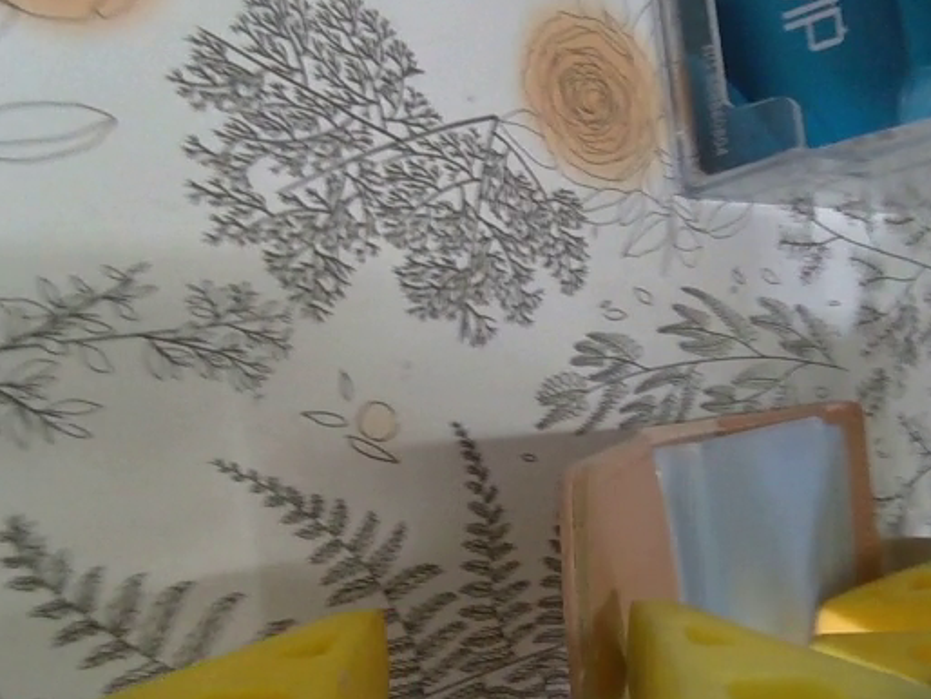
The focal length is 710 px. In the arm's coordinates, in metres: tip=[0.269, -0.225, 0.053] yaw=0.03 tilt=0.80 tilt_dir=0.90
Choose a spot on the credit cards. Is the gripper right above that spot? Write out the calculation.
Credit cards: pixel (852, 35)
Going straight down, the gripper lands at: (388, 599)
Error right in the image ~ 0.091 m
Error up in the image ~ 0.115 m
Image right, in the arm's axes = (cos(yaw), sin(yaw)) = (cos(0.03), sin(0.03)) = (1.000, 0.030)
Image up, in the arm's axes = (-sin(yaw), cos(yaw)) = (-0.030, 1.000)
Move = error right * image right + error up * image up = 0.091 * (1.000, 0.030) + 0.115 * (-0.030, 1.000) = (0.088, 0.118) m
Goal = tip + move = (0.269, -0.225) + (0.088, 0.118) = (0.357, -0.107) m
Distance to move = sqrt(0.088**2 + 0.118**2) = 0.147 m
Lined up (within 0.02 m)? 0.147 >= 0.02, so no
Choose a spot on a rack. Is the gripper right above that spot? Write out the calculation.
Rack: pixel (694, 127)
Going straight down, the gripper lands at: (388, 599)
Error right in the image ~ 0.078 m
Error up in the image ~ 0.105 m
Image right, in the arm's axes = (cos(yaw), sin(yaw)) = (cos(0.03), sin(0.03)) = (1.000, 0.030)
Image up, in the arm's axes = (-sin(yaw), cos(yaw)) = (-0.030, 1.000)
Move = error right * image right + error up * image up = 0.078 * (1.000, 0.030) + 0.105 * (-0.030, 1.000) = (0.075, 0.107) m
Goal = tip + move = (0.269, -0.225) + (0.075, 0.107) = (0.344, -0.118) m
Distance to move = sqrt(0.075**2 + 0.107**2) = 0.131 m
Lined up (within 0.02 m)? 0.131 >= 0.02, so no
